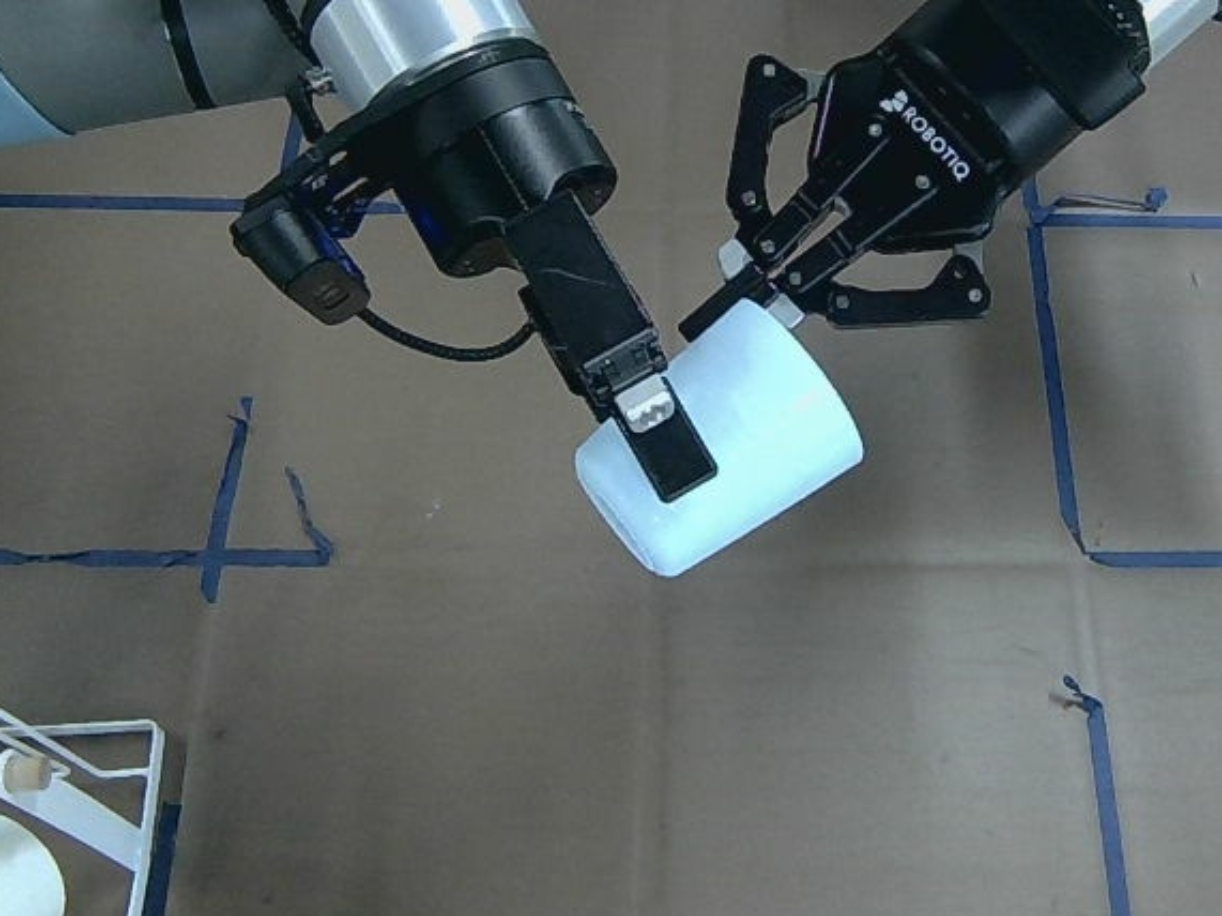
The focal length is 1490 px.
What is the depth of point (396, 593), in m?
0.837
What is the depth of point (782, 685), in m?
0.822
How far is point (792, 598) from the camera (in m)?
0.846
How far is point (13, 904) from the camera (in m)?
0.632
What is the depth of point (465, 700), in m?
0.804
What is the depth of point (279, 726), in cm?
79.7
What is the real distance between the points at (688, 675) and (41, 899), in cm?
32.6
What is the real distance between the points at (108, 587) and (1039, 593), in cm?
52.3
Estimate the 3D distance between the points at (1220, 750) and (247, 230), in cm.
58.7
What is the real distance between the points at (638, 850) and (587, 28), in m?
0.552
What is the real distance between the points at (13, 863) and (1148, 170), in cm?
76.6
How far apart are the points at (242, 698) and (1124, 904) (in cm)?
47.8
